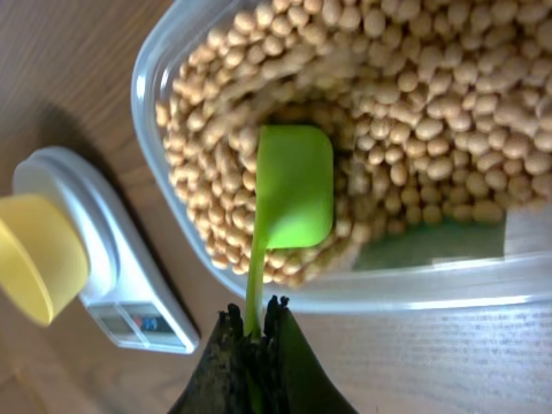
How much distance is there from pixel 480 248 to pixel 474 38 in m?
0.06

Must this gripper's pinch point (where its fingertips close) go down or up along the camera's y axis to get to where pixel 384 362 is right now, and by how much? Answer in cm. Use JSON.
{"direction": "down", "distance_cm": 6.1}

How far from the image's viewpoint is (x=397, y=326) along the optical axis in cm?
21.7

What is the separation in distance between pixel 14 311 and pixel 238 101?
78.7 cm

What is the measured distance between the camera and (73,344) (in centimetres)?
56.3

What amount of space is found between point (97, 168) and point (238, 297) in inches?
6.53

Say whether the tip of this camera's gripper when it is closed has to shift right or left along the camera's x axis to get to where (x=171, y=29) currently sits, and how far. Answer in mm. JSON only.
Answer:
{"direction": "left", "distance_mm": 27}

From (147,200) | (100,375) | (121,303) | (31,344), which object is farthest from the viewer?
(31,344)

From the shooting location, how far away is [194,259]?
29.3 cm

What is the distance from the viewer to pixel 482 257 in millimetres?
111

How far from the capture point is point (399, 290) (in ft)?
0.40

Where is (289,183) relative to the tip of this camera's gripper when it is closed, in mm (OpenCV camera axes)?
(13, -42, 26)

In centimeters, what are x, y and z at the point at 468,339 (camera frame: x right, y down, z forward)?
(9.7, 6.7, 19.7)

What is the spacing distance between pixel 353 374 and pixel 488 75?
20.9cm

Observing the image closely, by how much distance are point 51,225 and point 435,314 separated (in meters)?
0.28

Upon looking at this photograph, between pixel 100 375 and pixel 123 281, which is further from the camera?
pixel 100 375

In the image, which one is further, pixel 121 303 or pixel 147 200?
pixel 121 303

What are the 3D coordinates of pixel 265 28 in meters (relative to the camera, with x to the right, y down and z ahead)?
(-0.004, -0.060, 0.125)

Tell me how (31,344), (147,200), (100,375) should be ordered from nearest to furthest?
(147,200), (100,375), (31,344)

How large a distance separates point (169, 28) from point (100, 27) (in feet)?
0.51

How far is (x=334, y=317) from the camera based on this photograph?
240 mm

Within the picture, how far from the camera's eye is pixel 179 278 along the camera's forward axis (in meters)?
0.32

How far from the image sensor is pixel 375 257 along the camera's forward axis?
0.445 feet

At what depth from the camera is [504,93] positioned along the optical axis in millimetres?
105

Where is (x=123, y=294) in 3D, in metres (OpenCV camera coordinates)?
(-0.143, 0.082, 0.338)

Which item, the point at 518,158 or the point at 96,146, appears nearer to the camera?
the point at 518,158

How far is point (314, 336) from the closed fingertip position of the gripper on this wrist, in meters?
0.17
